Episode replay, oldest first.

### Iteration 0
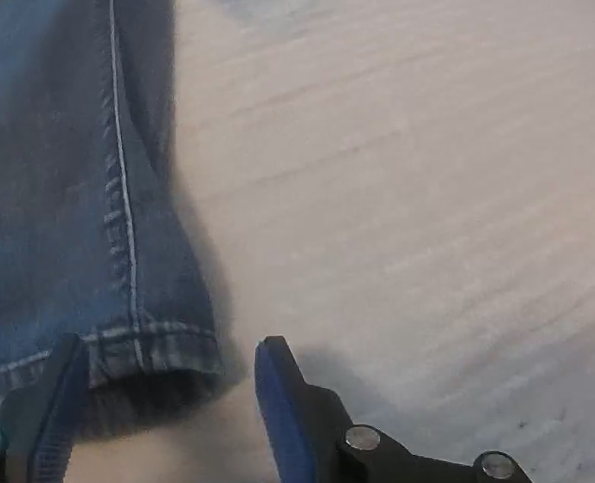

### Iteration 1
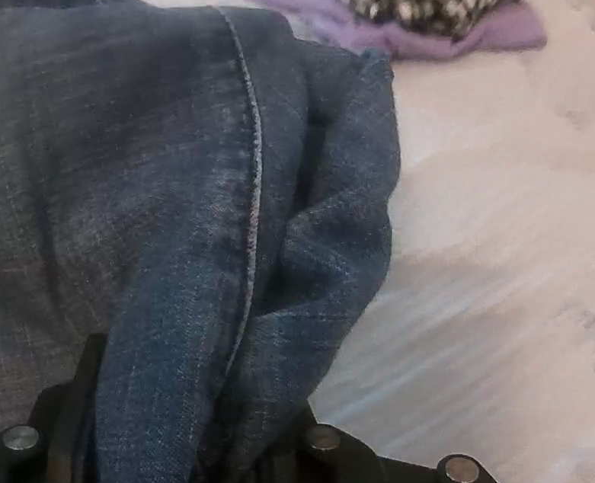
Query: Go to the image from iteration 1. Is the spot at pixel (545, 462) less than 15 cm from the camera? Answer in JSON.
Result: {"answer": false}
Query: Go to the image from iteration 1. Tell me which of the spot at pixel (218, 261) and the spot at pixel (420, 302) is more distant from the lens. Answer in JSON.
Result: {"answer": "spot at pixel (420, 302)"}
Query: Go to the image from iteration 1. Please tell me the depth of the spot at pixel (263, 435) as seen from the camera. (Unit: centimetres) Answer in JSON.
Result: {"answer_cm": 7.3}
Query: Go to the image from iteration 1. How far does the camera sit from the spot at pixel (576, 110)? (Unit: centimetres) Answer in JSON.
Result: {"answer_cm": 35.0}
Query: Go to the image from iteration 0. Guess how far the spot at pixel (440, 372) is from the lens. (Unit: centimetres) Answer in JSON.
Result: {"answer_cm": 14.0}
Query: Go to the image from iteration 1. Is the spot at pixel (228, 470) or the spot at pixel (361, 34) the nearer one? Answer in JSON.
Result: {"answer": "spot at pixel (228, 470)"}
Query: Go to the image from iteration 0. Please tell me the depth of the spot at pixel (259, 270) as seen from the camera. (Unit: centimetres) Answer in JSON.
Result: {"answer_cm": 15.6}
